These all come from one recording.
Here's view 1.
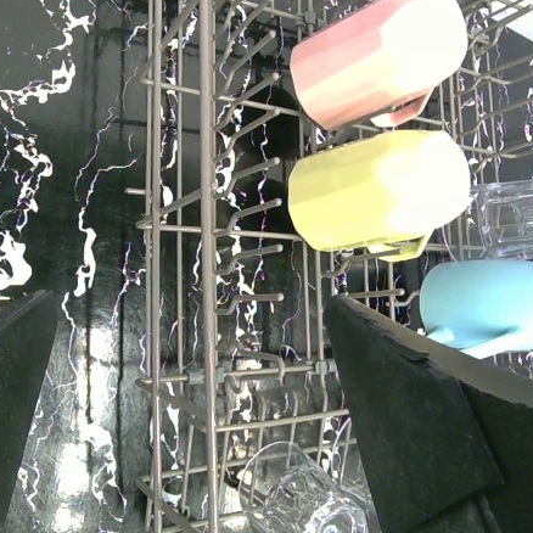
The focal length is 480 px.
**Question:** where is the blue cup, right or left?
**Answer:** right

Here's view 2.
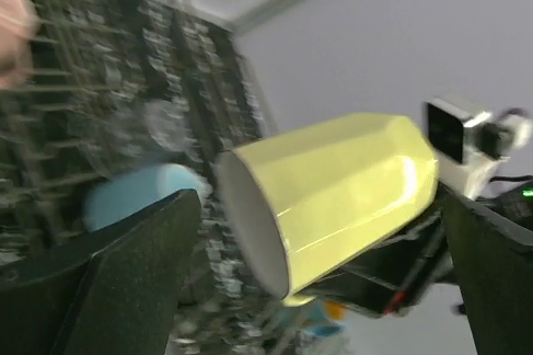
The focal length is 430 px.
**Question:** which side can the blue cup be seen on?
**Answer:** left

